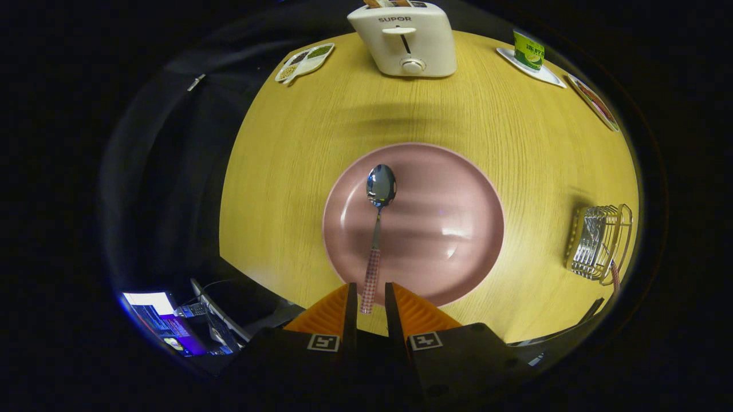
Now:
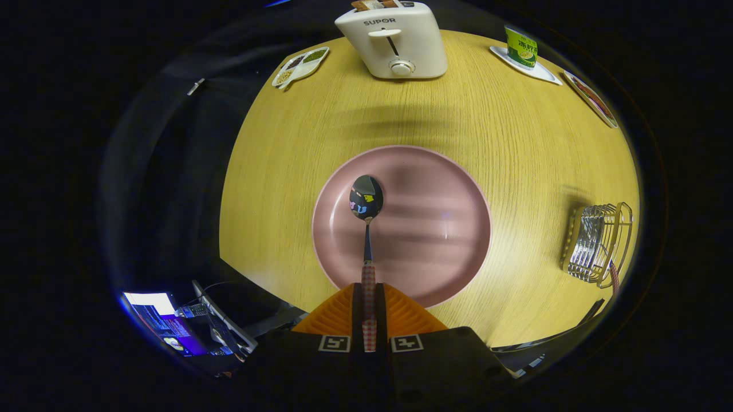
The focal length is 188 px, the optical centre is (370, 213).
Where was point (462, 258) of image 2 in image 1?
[476, 256]
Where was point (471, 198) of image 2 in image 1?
[484, 195]
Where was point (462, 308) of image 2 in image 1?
[471, 306]
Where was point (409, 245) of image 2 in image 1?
[420, 243]
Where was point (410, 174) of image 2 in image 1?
[423, 171]
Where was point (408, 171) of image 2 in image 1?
[421, 168]
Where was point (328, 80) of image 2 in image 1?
[335, 76]
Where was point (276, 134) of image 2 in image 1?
[280, 129]
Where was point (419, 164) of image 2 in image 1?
[432, 161]
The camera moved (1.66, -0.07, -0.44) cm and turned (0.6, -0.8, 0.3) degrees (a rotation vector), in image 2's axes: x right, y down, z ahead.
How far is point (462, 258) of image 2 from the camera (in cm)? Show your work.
Same point in image 1: (476, 256)
Lens distortion: too large to triangulate
Estimated depth ≈ 19.2 cm
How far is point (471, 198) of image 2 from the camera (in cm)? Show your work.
Same point in image 1: (484, 195)
Lens distortion: too large to triangulate
Estimated depth ≈ 18.8 cm
